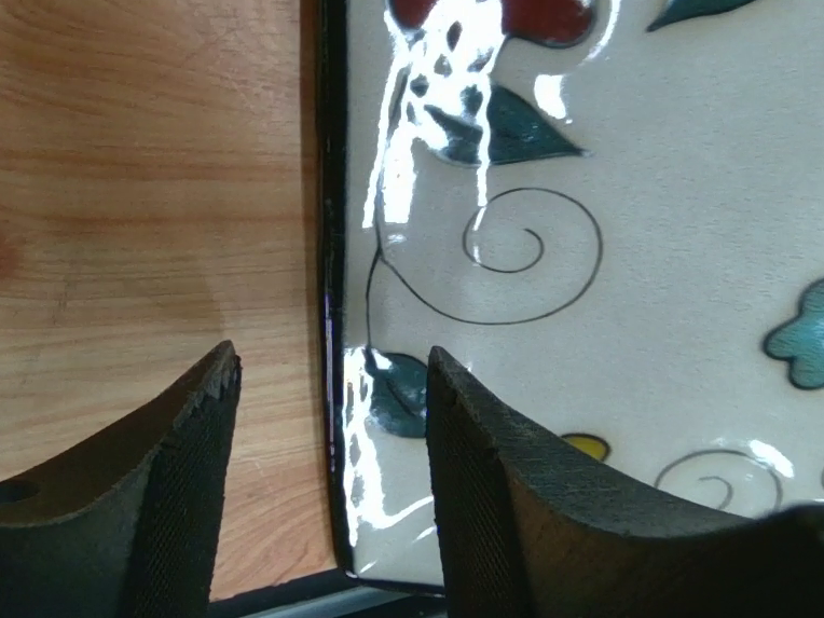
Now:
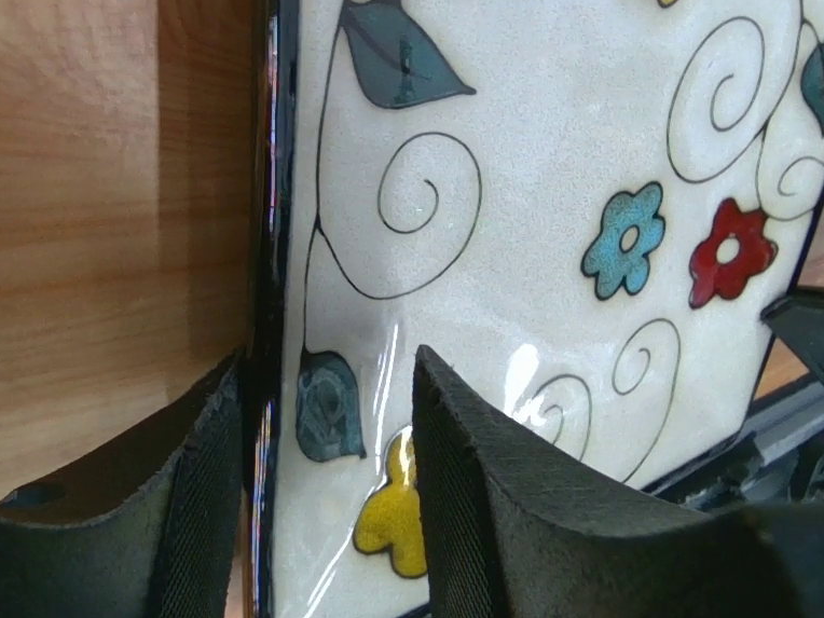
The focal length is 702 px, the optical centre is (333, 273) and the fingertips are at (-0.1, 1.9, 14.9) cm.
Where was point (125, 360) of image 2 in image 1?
[249, 293]
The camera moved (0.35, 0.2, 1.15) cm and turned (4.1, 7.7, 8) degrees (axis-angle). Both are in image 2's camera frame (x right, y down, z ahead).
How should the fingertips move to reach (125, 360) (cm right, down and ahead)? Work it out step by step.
Same point in image 1: (249, 293)
Lens distortion: small
Corrected for the turn = (249, 293) rotated by (-4.1, -7.7, -8) degrees = (158, 363)
Shift in x = 158 - 125 = 33 px
Pixels from centre = 158 - 333 = -175 px
Depth = (focal length * move right - pixels from centre * move ahead) / shift = (702 * 0.35 - (-175) * 1.15) / 33 = (245.7 - (-201.25)) / 33 = 446.95 / 33 = 13.5 cm
Right of the camera = (x - centre x) * depth / focal length = (125 - 333) * 13.5 / 702 = -4.0 cm
Down from the camera = (y - centre y) * depth / focal length = (360 - 273) * 13.5 / 702 = 1.7 cm
From the fingertips = (right, down, depth) - fingertips = (-4.0, 1.7, 13.5) - (-0.1, 1.9, 14.9) = (-3.9, -0.2, -1.4) cm
Between the fingers? maybe
